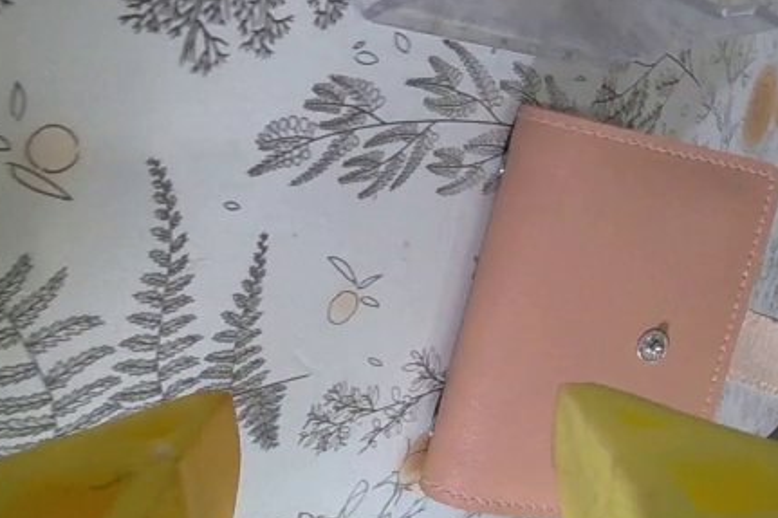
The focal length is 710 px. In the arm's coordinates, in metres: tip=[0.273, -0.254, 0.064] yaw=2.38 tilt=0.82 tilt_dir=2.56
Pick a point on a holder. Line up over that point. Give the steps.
Holder: pixel (612, 309)
Where the gripper would land: (198, 301)
Gap right in the picture ≈ 0.099 m
Gap up in the picture ≈ -0.031 m
Picture right, in the arm's axes = (cos(yaw), sin(yaw)) = (cos(2.38), sin(2.38)) = (-0.724, 0.690)
Picture up, in the arm's axes = (-sin(yaw), cos(yaw)) = (-0.690, -0.724)
Move = gap right · picture right + gap up · picture up = 0.099 · (-0.724, 0.690) + (-0.031) · (-0.690, -0.724) = (-0.050, 0.091) m
New position = tip + move = (0.273, -0.254) + (-0.050, 0.091) = (0.223, -0.163) m
Distance to move = √((-0.050)² + 0.091²) = 0.104 m
Already lined up (within 0.02 m)? 0.104 ≥ 0.02, so no
